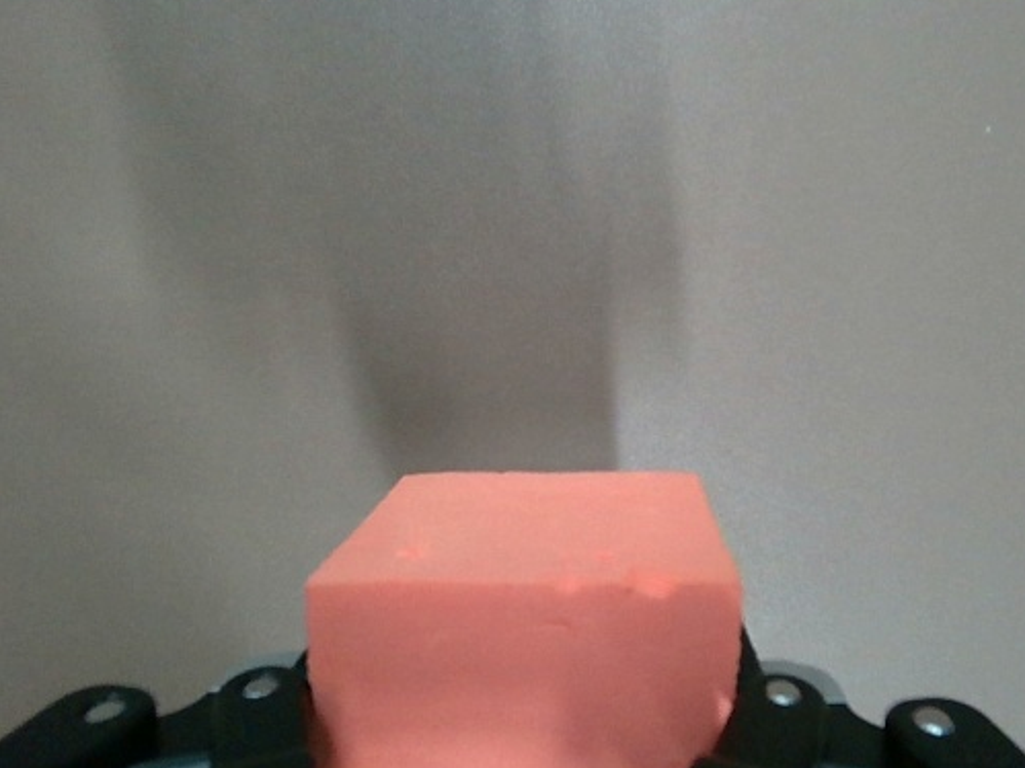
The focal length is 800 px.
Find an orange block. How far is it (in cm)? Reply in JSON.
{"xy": [526, 633], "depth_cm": 11.0}
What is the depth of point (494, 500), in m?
0.15
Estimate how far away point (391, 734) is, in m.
0.11
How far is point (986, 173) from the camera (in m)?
0.23
